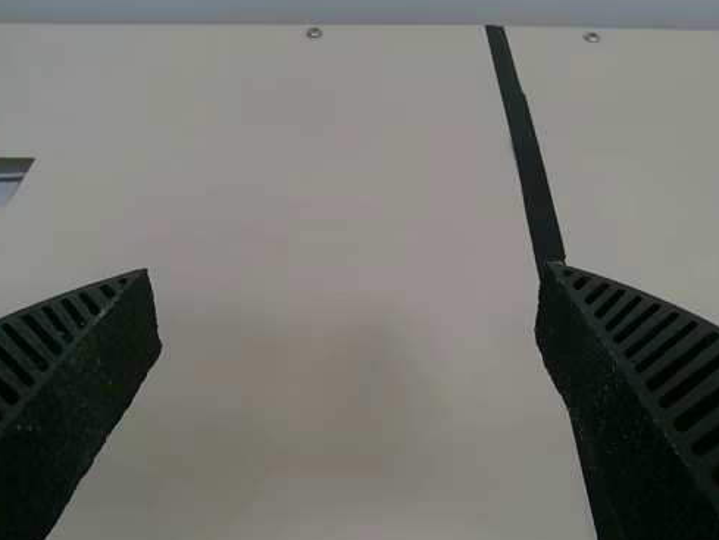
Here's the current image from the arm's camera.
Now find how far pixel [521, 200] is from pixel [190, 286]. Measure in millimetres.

Somewhere around 223 millimetres.

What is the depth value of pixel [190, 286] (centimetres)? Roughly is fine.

Its depth is about 35 centimetres.

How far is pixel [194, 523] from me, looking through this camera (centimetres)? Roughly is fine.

The camera is 26 centimetres from pixel [194, 523].

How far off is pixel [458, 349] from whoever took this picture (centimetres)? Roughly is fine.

It's roughly 32 centimetres from the lens.

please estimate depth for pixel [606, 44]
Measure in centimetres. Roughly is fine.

Depth: 52 centimetres.

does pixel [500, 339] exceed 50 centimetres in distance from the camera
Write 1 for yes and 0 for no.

0

